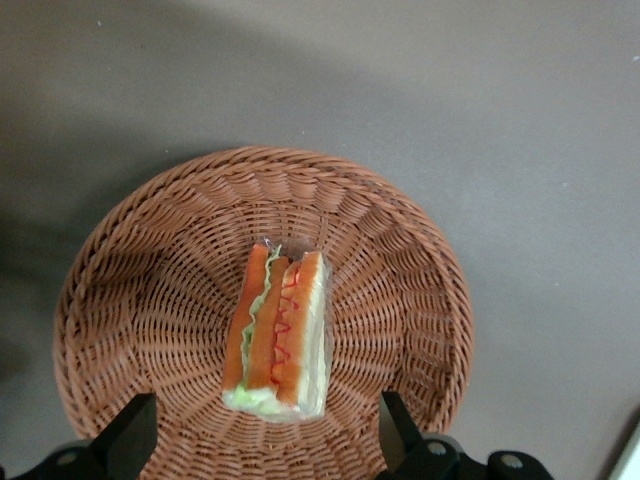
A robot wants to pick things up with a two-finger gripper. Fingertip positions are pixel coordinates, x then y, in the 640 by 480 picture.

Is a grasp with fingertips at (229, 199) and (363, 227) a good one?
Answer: No

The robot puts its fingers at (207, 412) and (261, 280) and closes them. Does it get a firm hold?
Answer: No

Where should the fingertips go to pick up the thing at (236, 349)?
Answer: [[193, 342], [343, 372]]

